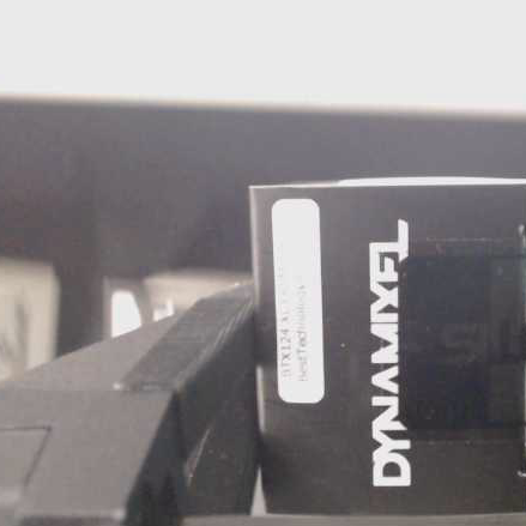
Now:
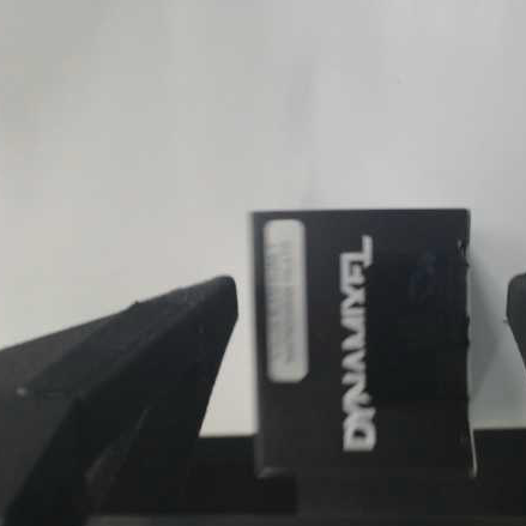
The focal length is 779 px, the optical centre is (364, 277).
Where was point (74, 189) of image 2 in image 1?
out of view
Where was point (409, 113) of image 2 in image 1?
out of view
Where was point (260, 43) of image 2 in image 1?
out of view
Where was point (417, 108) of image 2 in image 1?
out of view
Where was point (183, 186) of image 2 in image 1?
out of view
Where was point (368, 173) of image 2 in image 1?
out of view
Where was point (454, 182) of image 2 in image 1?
out of view
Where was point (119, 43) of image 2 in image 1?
out of view
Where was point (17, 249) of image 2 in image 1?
out of view
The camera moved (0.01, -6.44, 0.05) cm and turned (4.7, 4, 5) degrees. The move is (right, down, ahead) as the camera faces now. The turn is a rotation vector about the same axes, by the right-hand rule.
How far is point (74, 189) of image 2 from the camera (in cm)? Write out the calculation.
In image 1: out of view, so can't triangulate
Depth: about 21.6 cm
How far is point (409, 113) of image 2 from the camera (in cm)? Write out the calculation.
In image 1: out of view, so can't triangulate
Depth: about 20.6 cm
